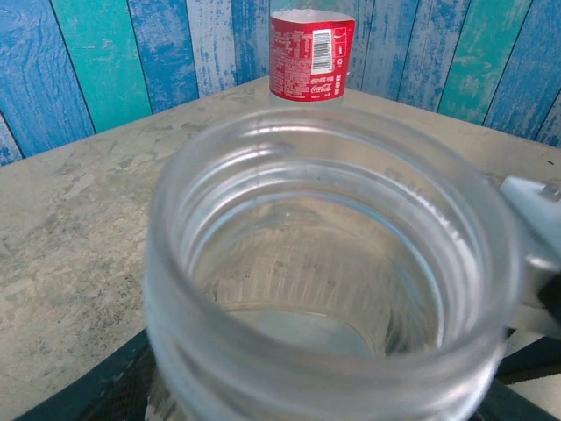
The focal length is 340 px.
the surface at (303, 102) vs the surface at (53, 74), which is further away
surface at (53, 74)
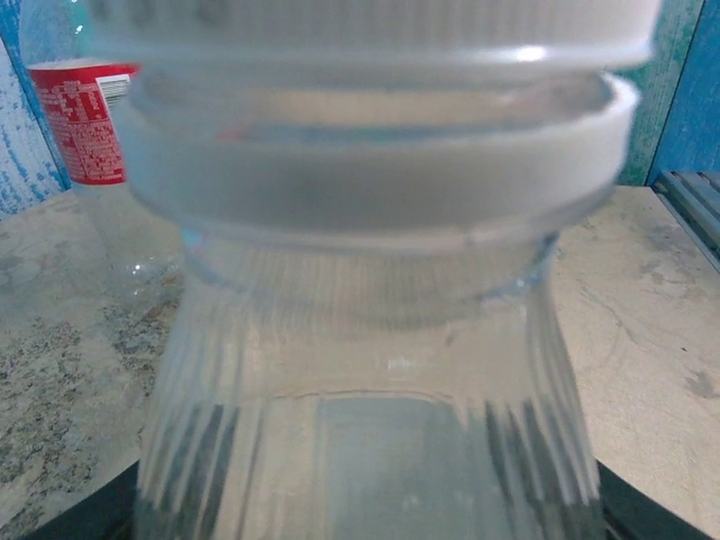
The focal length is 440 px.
the surface at (135, 347) vs the surface at (565, 230), which is further away
surface at (565, 230)
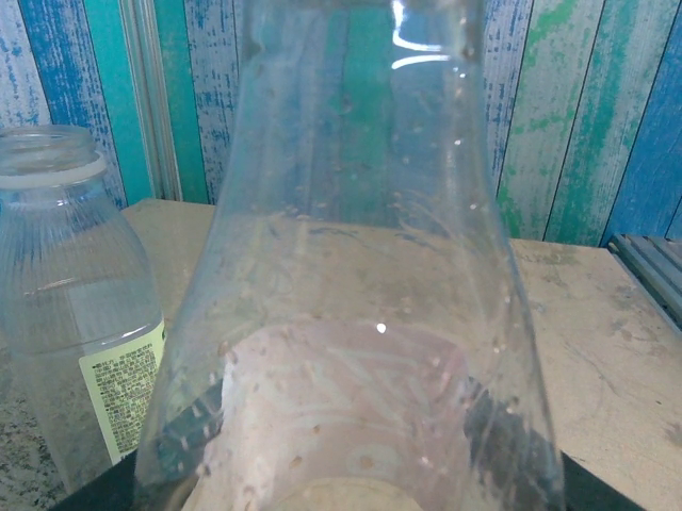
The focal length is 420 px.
the surface at (34, 278) vs the surface at (579, 161), which is further away
surface at (579, 161)
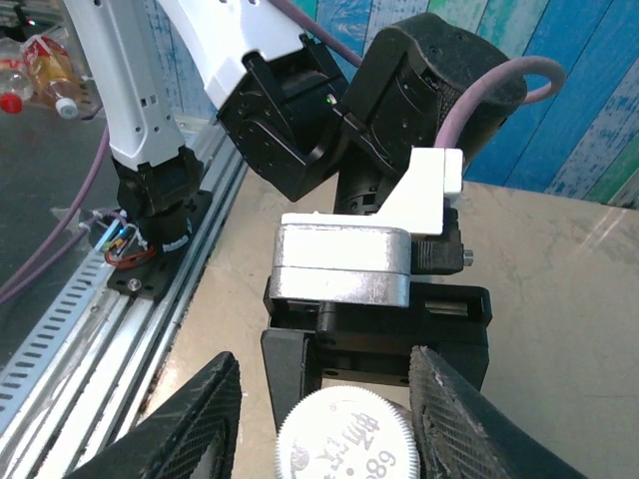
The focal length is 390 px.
the surface at (549, 145) vs the surface at (348, 458), which is further away
surface at (549, 145)
